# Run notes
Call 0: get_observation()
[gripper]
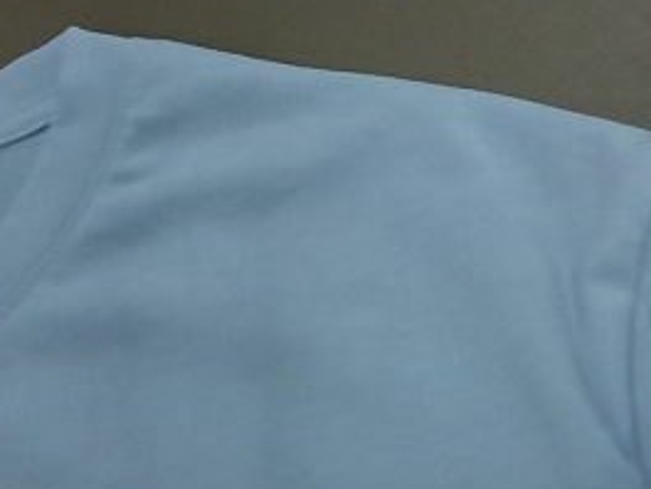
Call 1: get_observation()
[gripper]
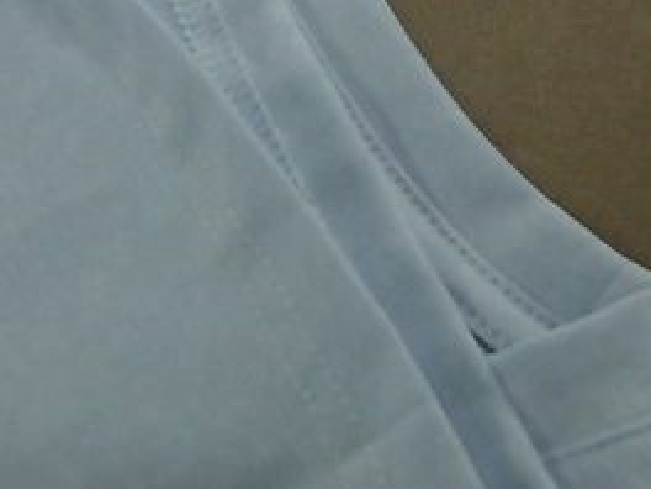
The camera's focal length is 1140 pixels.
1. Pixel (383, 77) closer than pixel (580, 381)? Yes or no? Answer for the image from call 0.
no
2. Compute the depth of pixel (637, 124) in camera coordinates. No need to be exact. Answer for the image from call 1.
19 cm
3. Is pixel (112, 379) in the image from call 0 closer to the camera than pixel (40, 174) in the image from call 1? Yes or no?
no
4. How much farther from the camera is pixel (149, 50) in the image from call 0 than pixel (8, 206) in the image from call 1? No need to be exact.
10 cm
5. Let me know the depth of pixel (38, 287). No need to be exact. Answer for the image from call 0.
29 cm
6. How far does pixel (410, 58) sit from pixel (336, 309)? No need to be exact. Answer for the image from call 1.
5 cm
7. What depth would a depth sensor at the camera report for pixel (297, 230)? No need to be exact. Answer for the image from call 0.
28 cm
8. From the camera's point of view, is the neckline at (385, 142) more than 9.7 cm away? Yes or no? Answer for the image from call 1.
yes
